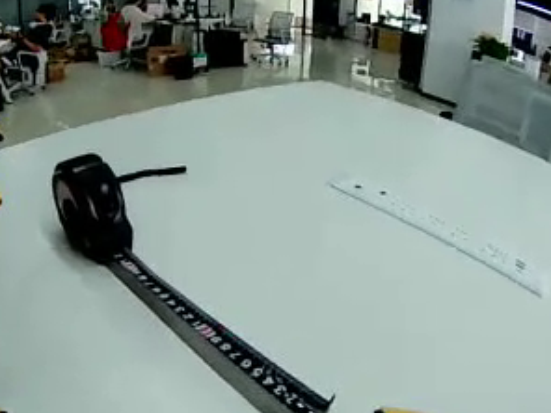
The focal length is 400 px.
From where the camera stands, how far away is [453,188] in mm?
559

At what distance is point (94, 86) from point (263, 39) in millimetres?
2508

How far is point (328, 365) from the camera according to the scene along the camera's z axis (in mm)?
259

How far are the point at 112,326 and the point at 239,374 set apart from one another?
105 millimetres

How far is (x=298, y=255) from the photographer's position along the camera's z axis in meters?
0.371

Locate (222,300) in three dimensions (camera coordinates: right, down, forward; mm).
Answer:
(-41, 75, 305)

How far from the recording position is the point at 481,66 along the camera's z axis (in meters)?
1.462

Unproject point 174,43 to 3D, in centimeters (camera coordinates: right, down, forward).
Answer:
(-123.9, -215.0, 471.1)

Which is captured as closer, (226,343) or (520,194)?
(226,343)

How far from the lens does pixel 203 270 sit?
33.5cm

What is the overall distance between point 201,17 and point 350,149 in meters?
5.417

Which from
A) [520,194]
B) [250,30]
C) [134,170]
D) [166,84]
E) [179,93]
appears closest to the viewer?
[134,170]

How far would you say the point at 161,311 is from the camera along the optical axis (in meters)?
0.278

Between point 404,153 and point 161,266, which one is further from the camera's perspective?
point 404,153

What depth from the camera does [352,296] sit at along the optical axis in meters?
0.326

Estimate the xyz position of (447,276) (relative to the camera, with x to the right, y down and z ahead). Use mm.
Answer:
(176, 66, 366)

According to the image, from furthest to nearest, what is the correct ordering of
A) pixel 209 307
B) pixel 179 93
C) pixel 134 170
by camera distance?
pixel 179 93
pixel 134 170
pixel 209 307

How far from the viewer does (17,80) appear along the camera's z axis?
3647 mm

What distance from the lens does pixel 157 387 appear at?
0.224 metres

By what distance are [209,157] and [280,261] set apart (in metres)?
0.254

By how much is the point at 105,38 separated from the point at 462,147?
17.033 ft

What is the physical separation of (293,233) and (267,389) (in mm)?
203

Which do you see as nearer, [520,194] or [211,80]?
[520,194]
